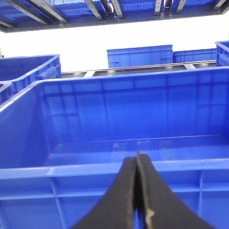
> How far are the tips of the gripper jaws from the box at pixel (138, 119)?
Looks like 42.0 centimeters.
